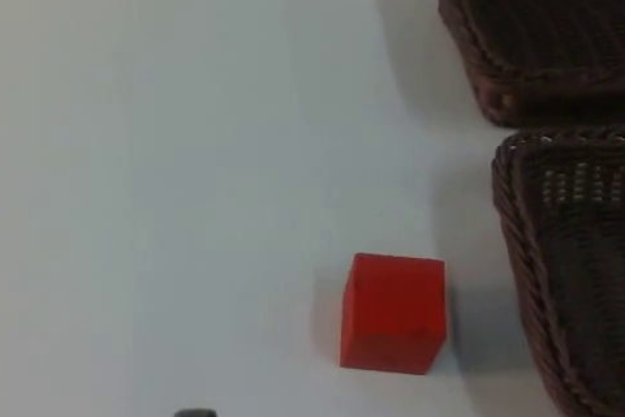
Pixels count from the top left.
Input: Would you mind estimating how wide the red cube is in centimetres? Round it.
Output: 6
Input: Seen from the camera, which is farther off, the red cube or the basket located at (x=573, y=189)?
Output: basket
